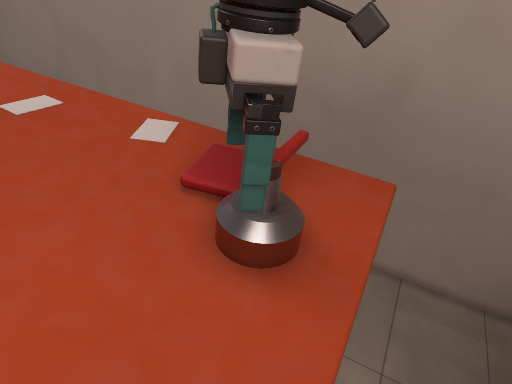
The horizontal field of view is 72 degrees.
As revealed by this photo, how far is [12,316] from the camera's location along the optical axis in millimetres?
300

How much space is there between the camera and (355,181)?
55.2 cm

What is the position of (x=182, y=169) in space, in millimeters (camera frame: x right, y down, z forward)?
(-110, -34, 530)

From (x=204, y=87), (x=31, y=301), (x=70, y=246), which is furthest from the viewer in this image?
(x=204, y=87)

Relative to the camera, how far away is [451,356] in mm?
1133

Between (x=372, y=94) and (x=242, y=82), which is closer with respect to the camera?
(x=242, y=82)

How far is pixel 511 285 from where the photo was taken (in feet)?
3.999

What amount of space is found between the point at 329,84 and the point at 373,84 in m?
0.142

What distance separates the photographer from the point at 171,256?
37.7 centimetres

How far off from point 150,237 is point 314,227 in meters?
0.197

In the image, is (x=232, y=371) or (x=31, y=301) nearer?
(x=232, y=371)

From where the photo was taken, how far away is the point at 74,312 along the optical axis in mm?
309

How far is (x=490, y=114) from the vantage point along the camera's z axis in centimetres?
101.9

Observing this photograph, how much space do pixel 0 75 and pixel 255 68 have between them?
2.654ft

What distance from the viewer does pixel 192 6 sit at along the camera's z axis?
1281mm

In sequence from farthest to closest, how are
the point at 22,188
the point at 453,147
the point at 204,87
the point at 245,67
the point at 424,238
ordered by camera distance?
the point at 204,87
the point at 424,238
the point at 453,147
the point at 22,188
the point at 245,67

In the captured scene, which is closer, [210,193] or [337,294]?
[337,294]

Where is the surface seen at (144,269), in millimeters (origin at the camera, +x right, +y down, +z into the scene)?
(-113, 78, 358)

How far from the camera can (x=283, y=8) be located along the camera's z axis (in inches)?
9.63

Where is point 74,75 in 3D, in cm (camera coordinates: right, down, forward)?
(-88.0, -56.5, 171.9)

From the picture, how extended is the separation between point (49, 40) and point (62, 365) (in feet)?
6.081

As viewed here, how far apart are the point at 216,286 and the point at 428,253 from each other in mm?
1176

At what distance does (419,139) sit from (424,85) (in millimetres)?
170
